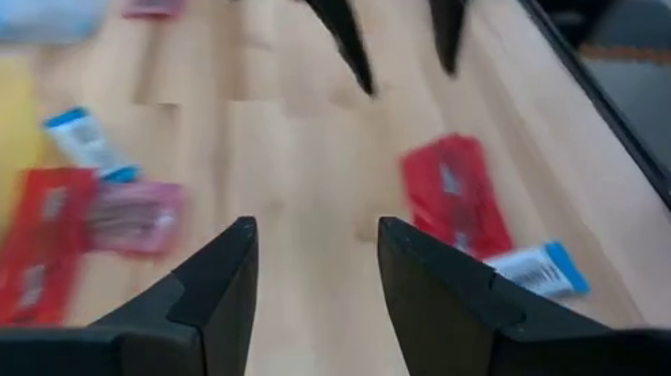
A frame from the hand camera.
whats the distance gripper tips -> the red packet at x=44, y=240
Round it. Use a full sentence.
The red packet at x=44, y=240 sits 0.25 m from the gripper's fingertips.
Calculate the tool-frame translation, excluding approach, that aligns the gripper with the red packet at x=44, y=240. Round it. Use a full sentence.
To center the red packet at x=44, y=240 on the tool axis, the gripper moves 0.17 m to the left and 0.09 m down.
